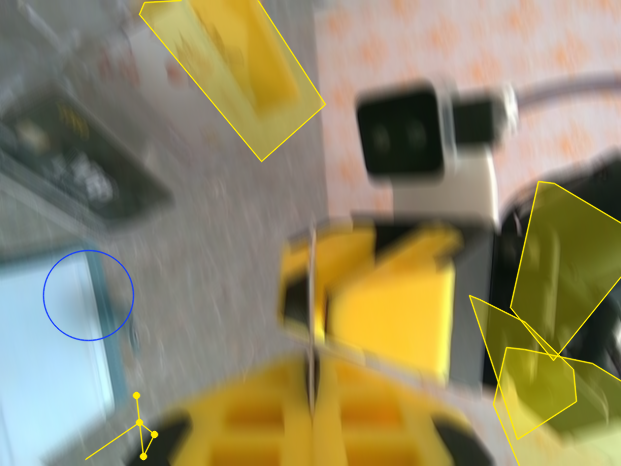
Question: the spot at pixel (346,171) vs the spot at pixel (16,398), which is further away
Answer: The spot at pixel (346,171)

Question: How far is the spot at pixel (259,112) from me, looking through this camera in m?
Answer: Approx. 0.246 metres

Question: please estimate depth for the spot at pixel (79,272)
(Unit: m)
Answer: Approx. 0.217 metres

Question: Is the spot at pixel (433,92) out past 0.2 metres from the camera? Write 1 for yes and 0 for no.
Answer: 0

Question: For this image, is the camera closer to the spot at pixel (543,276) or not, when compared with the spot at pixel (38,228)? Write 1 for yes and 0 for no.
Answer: 1

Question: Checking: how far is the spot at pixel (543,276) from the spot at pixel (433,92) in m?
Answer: Approx. 0.087 metres

